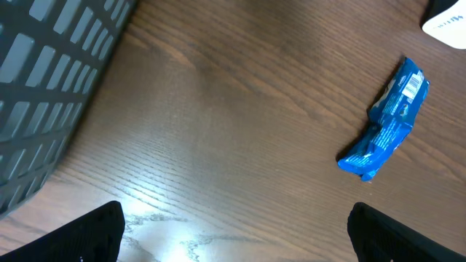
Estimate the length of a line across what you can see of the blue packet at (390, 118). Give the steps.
Real span ≈ 16.0 cm
Opposite edges: (354, 173), (422, 73)
Span in pixels = √((422 - 354)² + (173 - 73)²) = 121 px
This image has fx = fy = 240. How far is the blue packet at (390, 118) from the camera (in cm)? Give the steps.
Distance = focal length · real span / span in pixels = 240 · 16.0 / 121 = 31.7 cm
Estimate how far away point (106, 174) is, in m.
0.279
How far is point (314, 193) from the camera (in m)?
0.329
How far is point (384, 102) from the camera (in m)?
0.314
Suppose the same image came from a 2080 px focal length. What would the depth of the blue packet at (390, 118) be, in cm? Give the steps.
Distance = focal length · real span / span in pixels = 2080 · 16.0 / 121 = 275.0 cm
